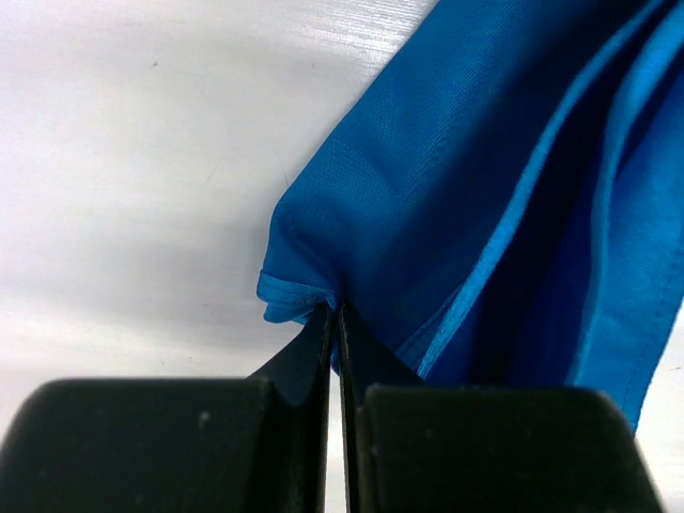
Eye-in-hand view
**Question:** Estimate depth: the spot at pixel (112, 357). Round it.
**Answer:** 0.16 m

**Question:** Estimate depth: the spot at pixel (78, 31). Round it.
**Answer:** 0.12 m

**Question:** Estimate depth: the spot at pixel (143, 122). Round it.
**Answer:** 0.13 m

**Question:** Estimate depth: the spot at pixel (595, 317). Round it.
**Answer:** 0.13 m

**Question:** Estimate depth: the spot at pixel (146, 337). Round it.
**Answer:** 0.16 m

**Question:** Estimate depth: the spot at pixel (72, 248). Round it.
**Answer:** 0.15 m

